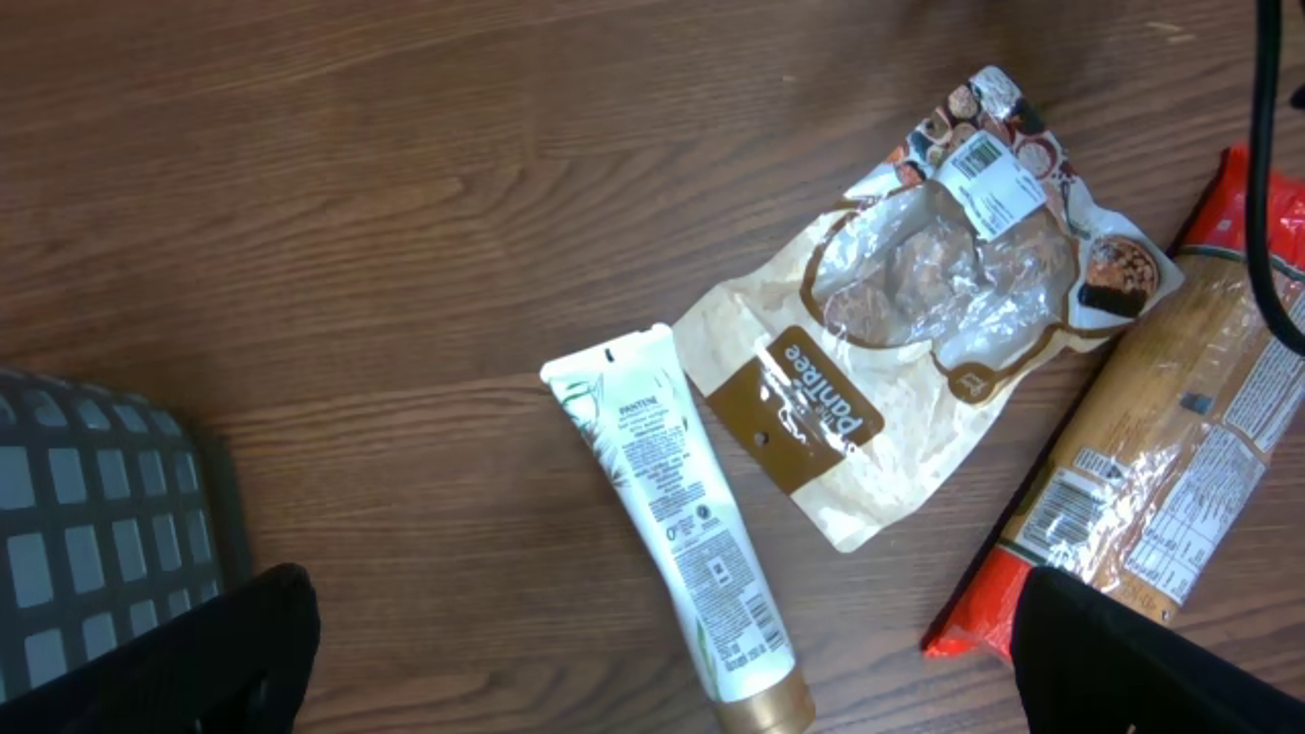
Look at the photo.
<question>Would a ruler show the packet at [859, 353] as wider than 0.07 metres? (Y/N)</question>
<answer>Y.</answer>
